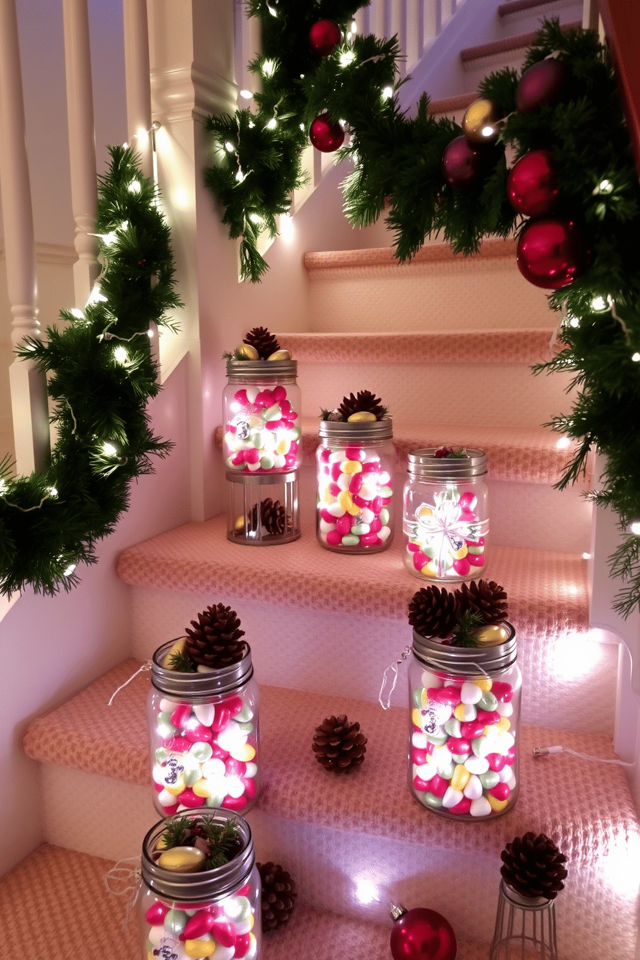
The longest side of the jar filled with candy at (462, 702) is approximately 211 mm.
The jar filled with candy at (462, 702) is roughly 99 mm across.
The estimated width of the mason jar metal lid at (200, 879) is 91 mm.
